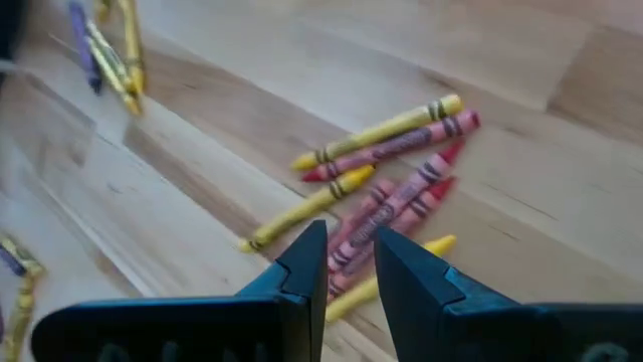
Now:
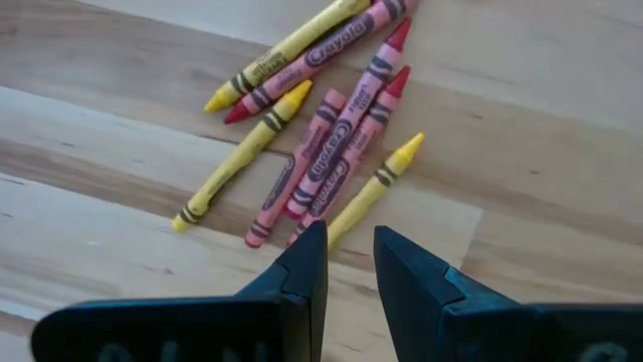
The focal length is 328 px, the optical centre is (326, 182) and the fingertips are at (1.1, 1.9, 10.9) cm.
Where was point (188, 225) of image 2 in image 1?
[251, 249]
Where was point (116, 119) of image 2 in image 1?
[233, 156]
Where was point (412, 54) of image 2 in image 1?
[460, 168]
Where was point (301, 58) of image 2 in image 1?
[370, 149]
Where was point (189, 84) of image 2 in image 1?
[286, 146]
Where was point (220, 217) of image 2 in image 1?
[274, 251]
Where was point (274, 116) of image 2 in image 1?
[337, 185]
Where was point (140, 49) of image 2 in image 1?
[265, 115]
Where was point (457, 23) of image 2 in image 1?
[504, 153]
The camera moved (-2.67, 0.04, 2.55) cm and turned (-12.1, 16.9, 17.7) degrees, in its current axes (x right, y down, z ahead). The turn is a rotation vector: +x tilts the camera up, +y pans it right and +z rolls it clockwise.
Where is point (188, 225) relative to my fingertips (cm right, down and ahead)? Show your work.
Same point in image 1: (251, 249)
Lens distortion: small
Corrected for the turn = (251, 249) rotated by (12.1, -16.9, -17.7) degrees = (160, 220)
Parallax in x = 160 - 188 = -28 px
Pixels from centre = 160 - 326 = -166 px
Depth = (focal length × move right - pixels from centre × move ahead) / parallax = (328 × (-2.67) - (-166) × 2.55) / (-28) = (-875.76 - (-423.3)) / (-28) = -452.46 / (-28) = 16.2 cm
Right of the camera = (x - centre x) × depth / focal length = (188 - 326) × 16.2 / 328 = -6.8 cm
Down from the camera = (y - centre y) × depth / focal length = (225 - 182) × 16.2 / 328 = 2.1 cm
Offset = (right, down, depth) - fingertips = (-6.8, 2.1, 16.2) - (1.1, 1.9, 10.9) = (-7.9, 0.2, 5.3) cm
Between the fingers? no
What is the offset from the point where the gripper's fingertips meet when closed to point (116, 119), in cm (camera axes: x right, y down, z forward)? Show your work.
Same point in image 1: (233, 156)
Lens distortion: small, but the shift is too small to rely on once the turn is undone
Depth by eye ≈ 14.9 cm
Right of the camera ≈ -9.7 cm
Down from the camera ≈ -2.9 cm
Offset = (right, down, depth) - fingertips = (-9.7, -2.9, 14.9) - (1.1, 1.9, 10.9) = (-10.8, -4.8, 4.0) cm
Between the fingers? no
